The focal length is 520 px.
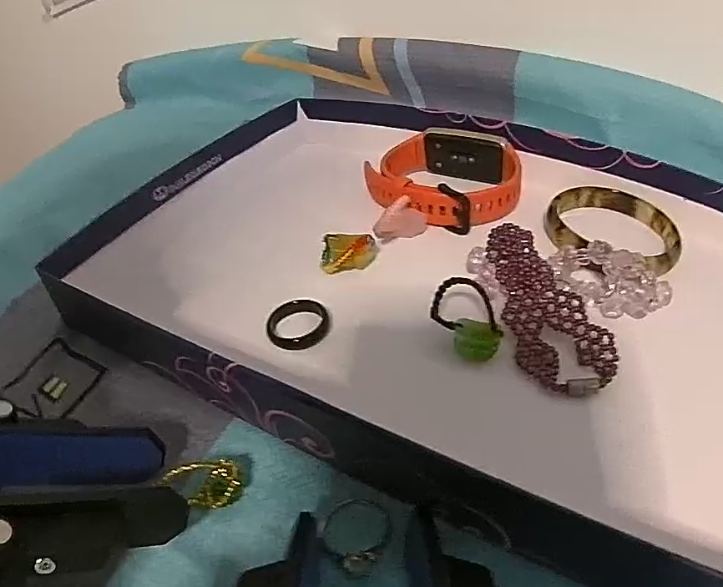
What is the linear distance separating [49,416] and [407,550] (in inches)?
5.57

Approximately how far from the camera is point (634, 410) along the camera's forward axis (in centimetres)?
13.8

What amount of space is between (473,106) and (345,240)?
19.9cm

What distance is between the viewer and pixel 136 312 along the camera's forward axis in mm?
198

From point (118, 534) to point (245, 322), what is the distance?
0.321ft

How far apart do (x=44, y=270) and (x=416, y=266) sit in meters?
0.153

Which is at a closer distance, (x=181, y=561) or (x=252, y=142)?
(x=181, y=561)

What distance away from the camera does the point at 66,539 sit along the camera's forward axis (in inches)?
3.46

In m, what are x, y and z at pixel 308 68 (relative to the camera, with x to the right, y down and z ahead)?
(-0.043, -0.190, 0.397)

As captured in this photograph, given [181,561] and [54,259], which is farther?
[54,259]

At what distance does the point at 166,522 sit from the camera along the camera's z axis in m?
0.109

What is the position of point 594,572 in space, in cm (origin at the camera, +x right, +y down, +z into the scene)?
(5.3, 6.0, 9.4)

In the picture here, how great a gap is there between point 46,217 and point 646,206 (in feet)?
1.169

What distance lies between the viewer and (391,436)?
0.106m

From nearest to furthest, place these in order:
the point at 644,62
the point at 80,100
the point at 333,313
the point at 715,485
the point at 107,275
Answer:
the point at 715,485 → the point at 333,313 → the point at 107,275 → the point at 644,62 → the point at 80,100

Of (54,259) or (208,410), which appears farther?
(54,259)

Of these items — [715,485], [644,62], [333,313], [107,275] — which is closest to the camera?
[715,485]

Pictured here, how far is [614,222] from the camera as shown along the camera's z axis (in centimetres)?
21.7

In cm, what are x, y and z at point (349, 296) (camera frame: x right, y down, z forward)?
(-0.4, 0.1, 19.0)

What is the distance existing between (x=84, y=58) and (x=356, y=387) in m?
0.663

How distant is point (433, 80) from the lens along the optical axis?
1.134ft

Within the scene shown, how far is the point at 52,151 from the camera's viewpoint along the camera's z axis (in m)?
0.429

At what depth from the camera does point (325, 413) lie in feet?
0.376
